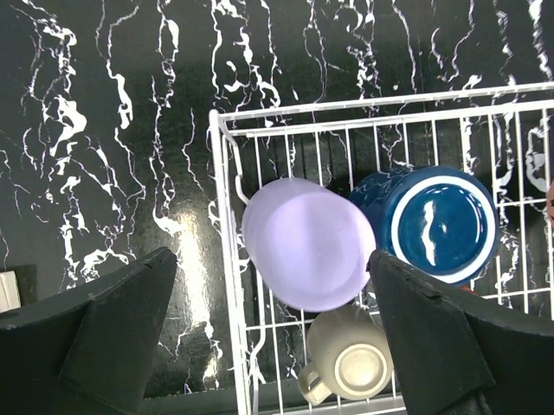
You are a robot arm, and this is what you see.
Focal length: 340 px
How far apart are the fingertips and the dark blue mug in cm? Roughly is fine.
Right now, the dark blue mug is 12 cm from the gripper tips.

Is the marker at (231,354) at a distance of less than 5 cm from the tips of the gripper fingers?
The camera can't see the marker from here.

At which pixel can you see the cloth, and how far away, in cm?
I don't see any cloth in this image.

